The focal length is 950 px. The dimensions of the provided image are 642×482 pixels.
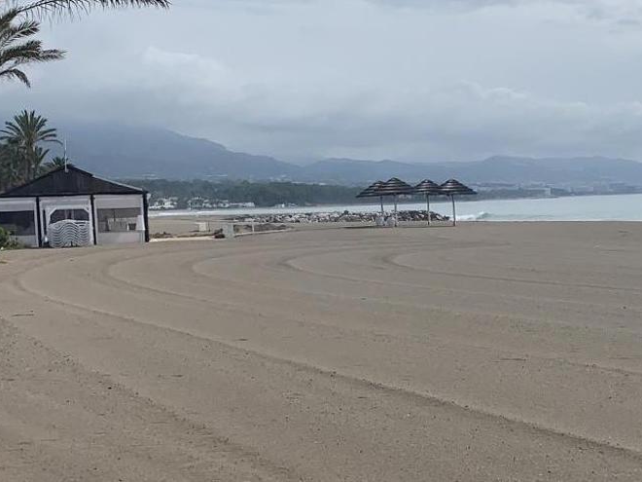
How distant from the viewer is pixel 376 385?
8.61m

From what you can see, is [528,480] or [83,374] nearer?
[528,480]

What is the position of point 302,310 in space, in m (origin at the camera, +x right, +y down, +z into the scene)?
(-0.29, 1.06, 14.66)

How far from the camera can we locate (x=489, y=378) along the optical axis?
8844mm

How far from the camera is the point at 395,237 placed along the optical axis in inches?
1799

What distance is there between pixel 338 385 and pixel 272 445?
214 cm

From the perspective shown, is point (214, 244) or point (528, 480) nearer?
point (528, 480)

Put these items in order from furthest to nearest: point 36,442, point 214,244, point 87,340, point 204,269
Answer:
point 214,244 > point 204,269 > point 87,340 > point 36,442

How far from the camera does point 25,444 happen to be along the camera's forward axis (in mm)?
6674

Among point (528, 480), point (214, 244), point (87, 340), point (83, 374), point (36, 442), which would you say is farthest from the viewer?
point (214, 244)

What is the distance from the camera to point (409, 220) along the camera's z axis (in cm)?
7528

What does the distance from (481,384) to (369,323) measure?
4.41 metres

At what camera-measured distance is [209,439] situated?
6.73 metres

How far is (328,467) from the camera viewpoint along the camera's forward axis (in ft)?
19.7

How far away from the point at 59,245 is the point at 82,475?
3954 centimetres

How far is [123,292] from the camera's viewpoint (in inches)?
720

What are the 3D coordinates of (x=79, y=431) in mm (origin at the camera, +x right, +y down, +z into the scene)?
(-1797, 1419, 7026)

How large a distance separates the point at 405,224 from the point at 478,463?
60911 millimetres

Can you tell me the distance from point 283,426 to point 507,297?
9465 millimetres

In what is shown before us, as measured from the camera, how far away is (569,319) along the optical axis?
503 inches

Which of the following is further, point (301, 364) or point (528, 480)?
point (301, 364)

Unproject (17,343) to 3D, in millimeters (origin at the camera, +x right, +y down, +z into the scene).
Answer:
(-3774, 1269, 11699)

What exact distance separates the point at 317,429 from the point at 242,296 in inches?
399
